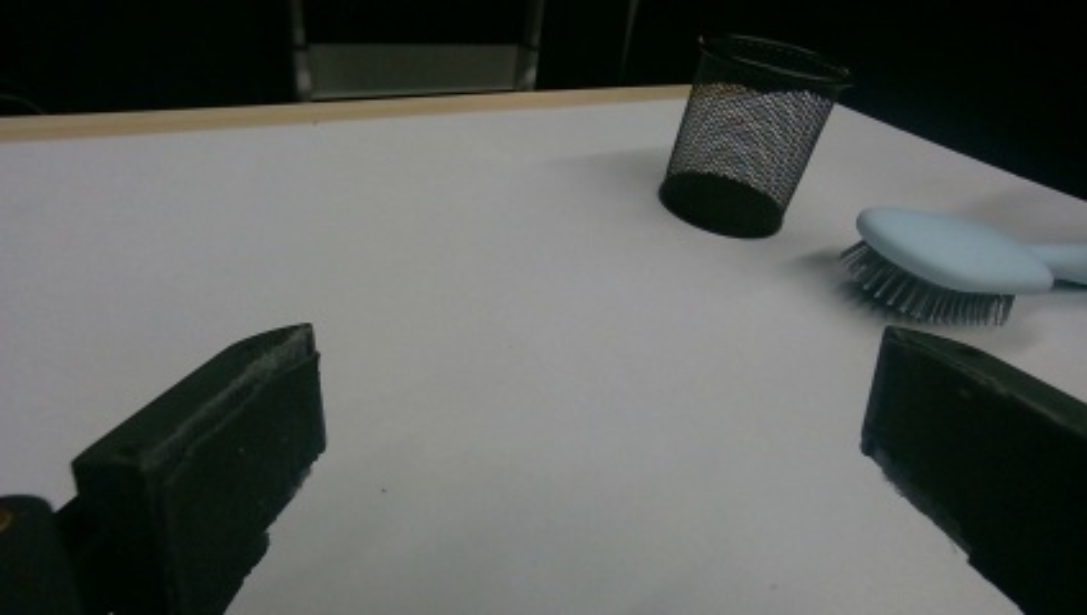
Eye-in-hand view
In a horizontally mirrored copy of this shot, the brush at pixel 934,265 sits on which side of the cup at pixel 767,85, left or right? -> left
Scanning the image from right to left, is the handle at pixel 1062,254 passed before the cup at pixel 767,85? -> yes
